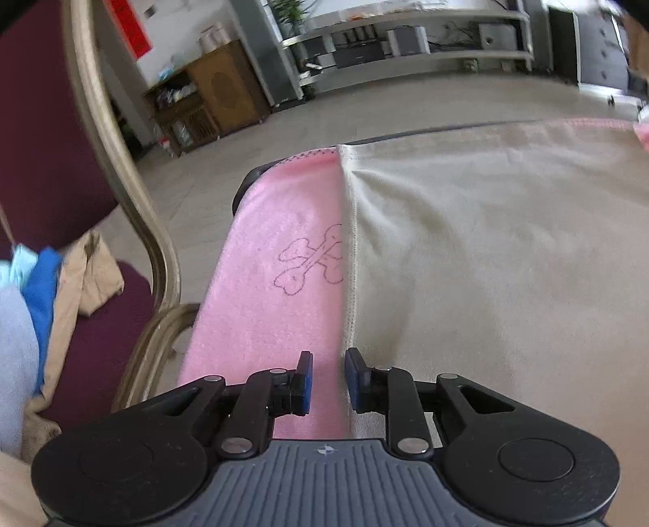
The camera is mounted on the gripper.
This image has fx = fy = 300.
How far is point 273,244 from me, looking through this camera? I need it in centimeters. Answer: Looks like 24.1 cm.
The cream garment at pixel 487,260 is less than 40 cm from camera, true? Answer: yes
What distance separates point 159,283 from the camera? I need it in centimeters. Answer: I'd say 24.9 cm.
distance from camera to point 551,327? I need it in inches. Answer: Point 551,327 sits about 5.0 in away.
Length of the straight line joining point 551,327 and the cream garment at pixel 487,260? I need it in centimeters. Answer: About 5.9 cm.
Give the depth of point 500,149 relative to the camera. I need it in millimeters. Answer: Depth: 227 mm.
